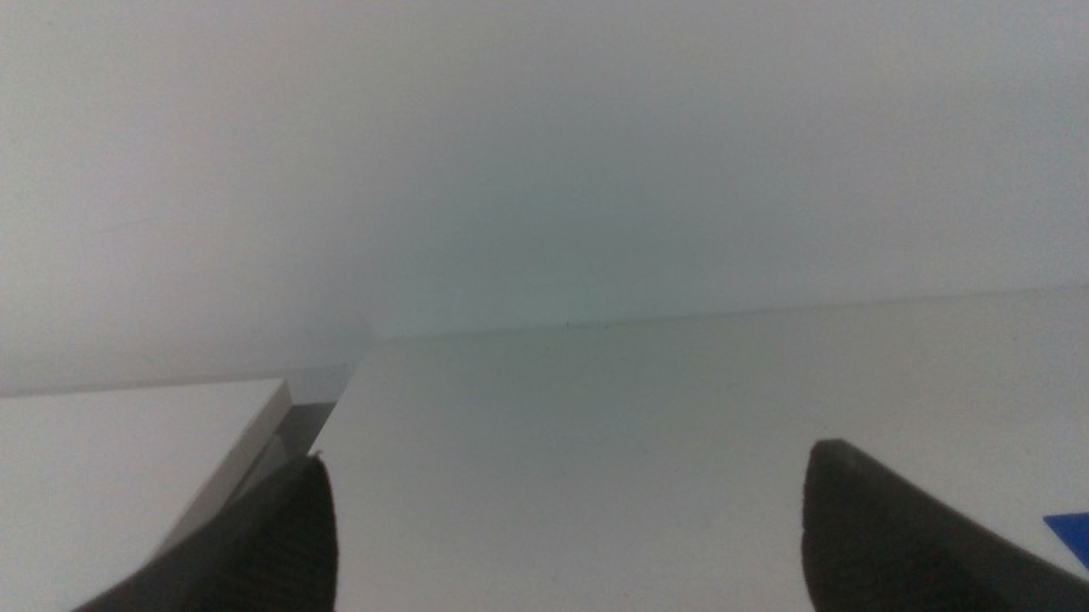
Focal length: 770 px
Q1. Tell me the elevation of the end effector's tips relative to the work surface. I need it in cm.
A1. 19.6 cm

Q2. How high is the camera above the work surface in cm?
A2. 26.9 cm

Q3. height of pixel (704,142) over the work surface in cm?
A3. 14.6 cm

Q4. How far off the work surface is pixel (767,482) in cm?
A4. 0.0 cm

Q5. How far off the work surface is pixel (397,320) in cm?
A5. 1.7 cm

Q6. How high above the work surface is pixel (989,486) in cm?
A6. 0.0 cm

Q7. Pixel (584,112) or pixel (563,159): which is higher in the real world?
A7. pixel (584,112)

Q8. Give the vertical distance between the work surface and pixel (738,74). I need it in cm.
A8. 19.4 cm

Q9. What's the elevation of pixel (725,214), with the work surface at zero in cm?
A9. 8.7 cm

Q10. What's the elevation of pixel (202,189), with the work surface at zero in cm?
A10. 14.8 cm

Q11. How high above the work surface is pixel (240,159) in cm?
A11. 16.8 cm

